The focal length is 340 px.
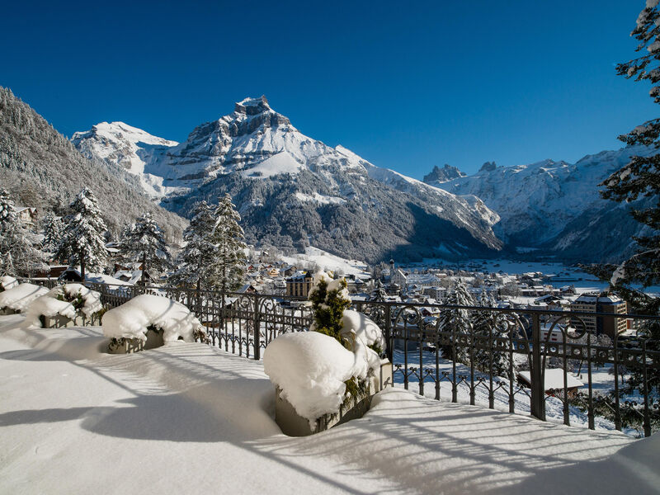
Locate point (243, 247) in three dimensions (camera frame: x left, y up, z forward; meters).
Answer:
(6.92, -0.03, 27.12)

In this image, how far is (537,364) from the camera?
13.0 feet

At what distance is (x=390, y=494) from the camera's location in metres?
2.67

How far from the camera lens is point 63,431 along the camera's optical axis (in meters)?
3.58

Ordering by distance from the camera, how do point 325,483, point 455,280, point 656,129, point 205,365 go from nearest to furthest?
point 325,483
point 205,365
point 656,129
point 455,280

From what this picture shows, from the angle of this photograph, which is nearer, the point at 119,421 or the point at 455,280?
the point at 119,421

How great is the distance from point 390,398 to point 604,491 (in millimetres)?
2162

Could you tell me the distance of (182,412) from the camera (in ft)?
13.4

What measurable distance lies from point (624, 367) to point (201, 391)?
17.3 feet

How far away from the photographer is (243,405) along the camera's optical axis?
4.03m

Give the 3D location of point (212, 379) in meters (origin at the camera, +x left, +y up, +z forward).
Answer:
(1.69, -1.89, 4.86)

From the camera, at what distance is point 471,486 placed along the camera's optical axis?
268cm

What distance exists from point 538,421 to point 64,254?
34205 millimetres

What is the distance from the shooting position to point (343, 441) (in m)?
3.37

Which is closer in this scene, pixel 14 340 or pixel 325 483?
pixel 325 483

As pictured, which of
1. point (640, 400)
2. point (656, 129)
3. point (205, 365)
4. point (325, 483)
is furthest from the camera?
point (640, 400)

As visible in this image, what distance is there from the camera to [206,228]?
26891 millimetres

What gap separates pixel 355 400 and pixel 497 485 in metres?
1.59

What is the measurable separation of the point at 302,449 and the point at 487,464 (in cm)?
169

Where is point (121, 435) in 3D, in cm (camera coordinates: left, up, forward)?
(218, -196, 354)

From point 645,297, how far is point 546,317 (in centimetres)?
466

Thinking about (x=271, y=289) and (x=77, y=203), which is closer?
(x=77, y=203)

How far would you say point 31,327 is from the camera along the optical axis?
8750 mm
